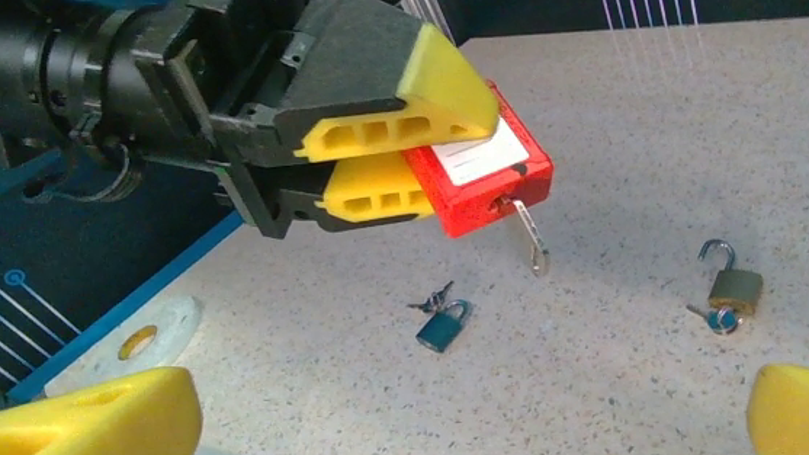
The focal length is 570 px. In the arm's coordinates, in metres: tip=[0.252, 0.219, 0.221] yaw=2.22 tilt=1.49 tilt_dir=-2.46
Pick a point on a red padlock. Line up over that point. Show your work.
Red padlock: pixel (490, 182)
Spot straight below the gripper: below the image
Error right in the image ≈ 0.000 m
Error up in the image ≈ 0.091 m
Image right, in the arm's axes = (cos(yaw), sin(yaw)) = (cos(2.22), sin(2.22)) = (-0.605, 0.797)
Image up, in the arm's axes = (-sin(yaw), cos(yaw)) = (-0.797, -0.605)
Move = error right · image right + error up · image up = 0.000 · (-0.605, 0.797) + 0.091 · (-0.797, -0.605) = (-0.073, -0.055) m
Target = tip + move = (0.252, 0.219) + (-0.073, -0.055) = (0.179, 0.164) m
Length of the move = √((-0.073)² + (-0.055)²) = 0.091 m
Already lined up (within 0.02 m)? 0.091 ≥ 0.02, so no
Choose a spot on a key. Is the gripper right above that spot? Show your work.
Key: pixel (435, 301)
Spot straight below the gripper: below the image
Error right in the image ≈ -0.110 m
Error up in the image ≈ 0.265 m
Image right, in the arm's axes = (cos(yaw), sin(yaw)) = (cos(2.22), sin(2.22)) = (-0.605, 0.797)
Image up, in the arm's axes = (-sin(yaw), cos(yaw)) = (-0.797, -0.605)
Move = error right · image right + error up · image up = -0.110 · (-0.605, 0.797) + 0.265 · (-0.797, -0.605) = (-0.145, -0.248) m
Target = tip + move = (0.252, 0.219) + (-0.145, -0.248) = (0.107, -0.029) m
Length of the move = √((-0.145)² + (-0.248)²) = 0.287 m
Lined up (within 0.02 m)? 0.287 ≥ 0.02, so no
